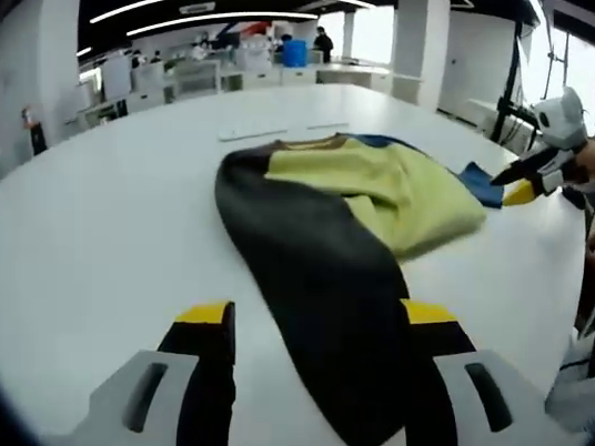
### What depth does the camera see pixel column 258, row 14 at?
About 425.2 cm

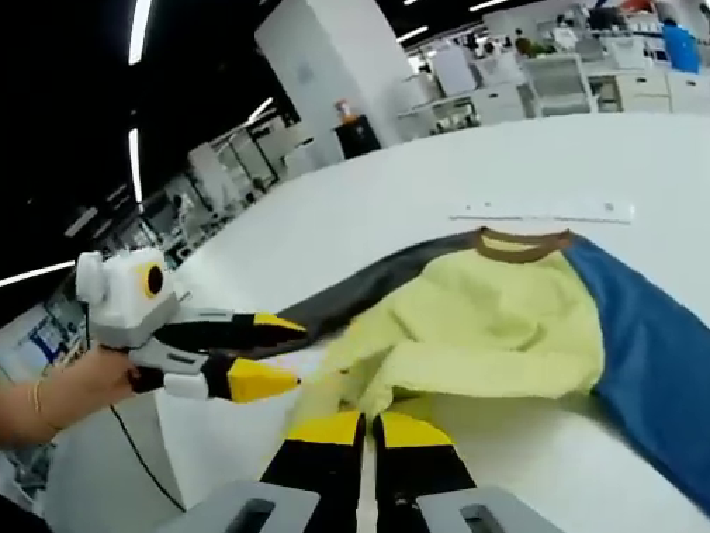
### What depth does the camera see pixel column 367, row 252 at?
About 49.5 cm

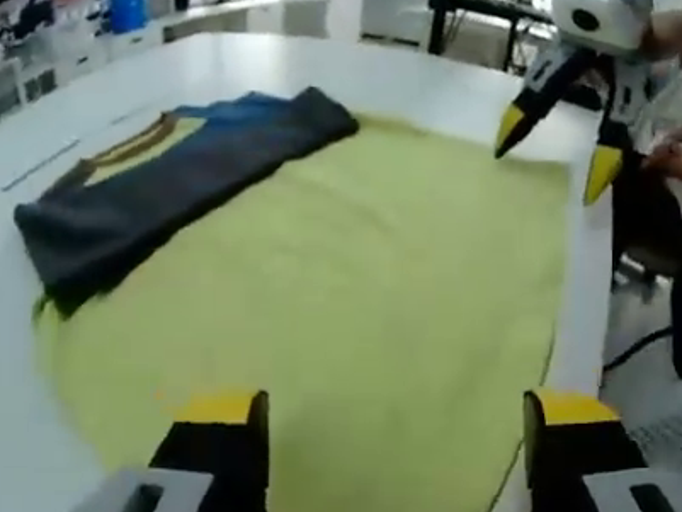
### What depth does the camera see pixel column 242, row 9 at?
About 237.8 cm

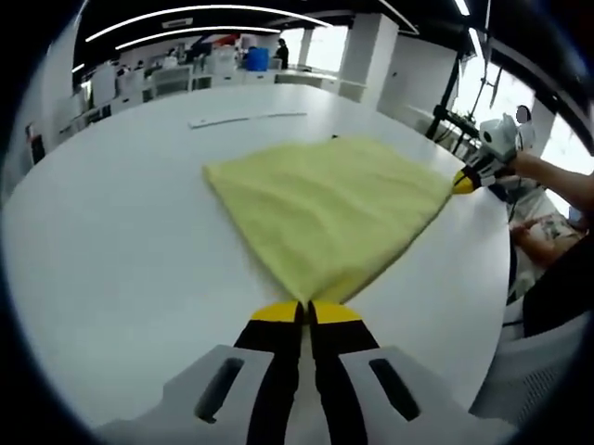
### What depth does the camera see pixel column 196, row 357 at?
About 8.5 cm

